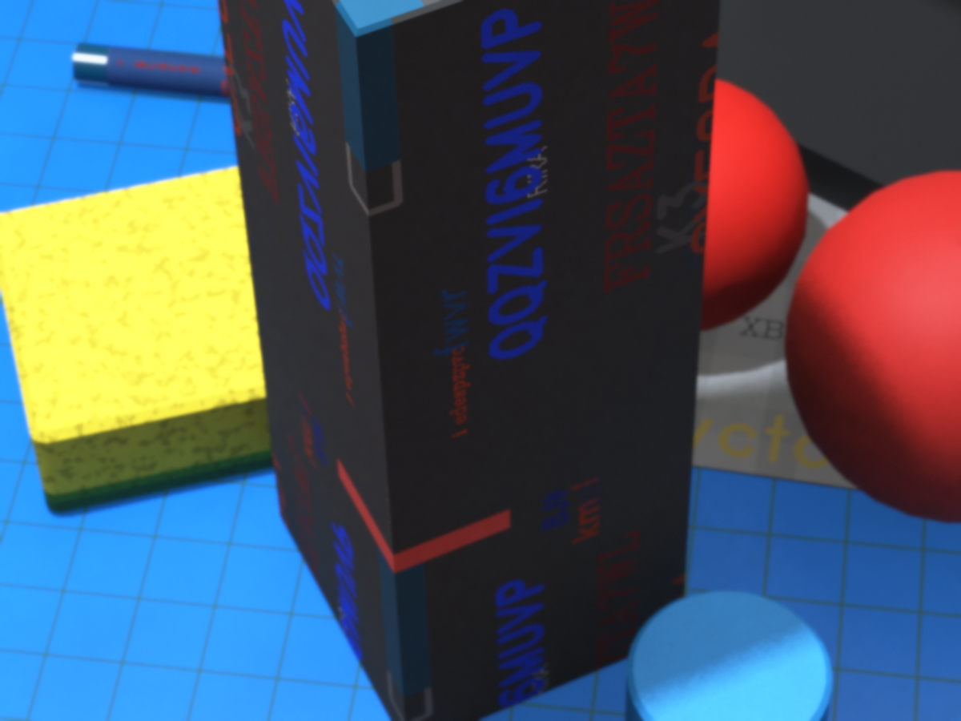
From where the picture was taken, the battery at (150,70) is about 75.0 cm away.
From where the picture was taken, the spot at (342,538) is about 60.9 cm away.
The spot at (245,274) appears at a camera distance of 67.5 cm.
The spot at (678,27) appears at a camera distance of 49.5 cm.
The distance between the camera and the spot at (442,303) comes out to 52.0 cm.
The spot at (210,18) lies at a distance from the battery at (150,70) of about 3.3 cm.
